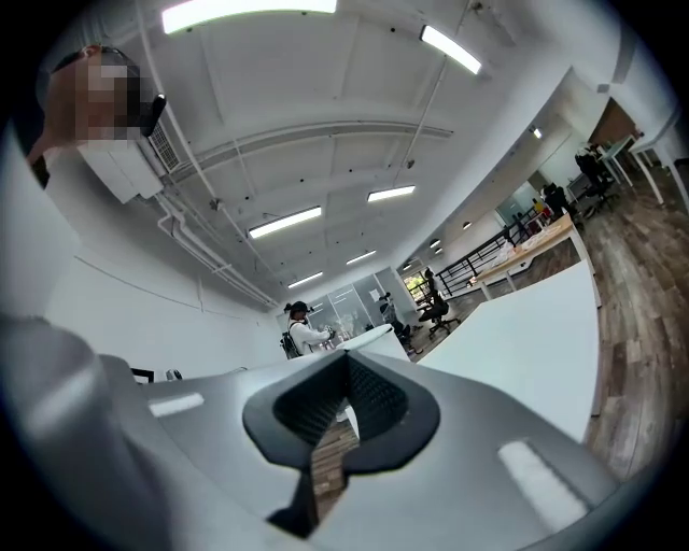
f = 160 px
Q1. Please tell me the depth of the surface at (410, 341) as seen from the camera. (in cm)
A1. Its depth is about 308.4cm.

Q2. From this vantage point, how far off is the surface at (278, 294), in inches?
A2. Looks like 227.2in.

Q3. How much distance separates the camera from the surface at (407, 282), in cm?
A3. Somewhere near 570.4cm.

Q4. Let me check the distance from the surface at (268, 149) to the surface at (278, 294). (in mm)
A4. Estimated: 5021mm.

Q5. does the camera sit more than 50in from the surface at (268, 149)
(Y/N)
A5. Y

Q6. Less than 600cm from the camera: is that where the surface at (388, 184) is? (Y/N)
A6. Y

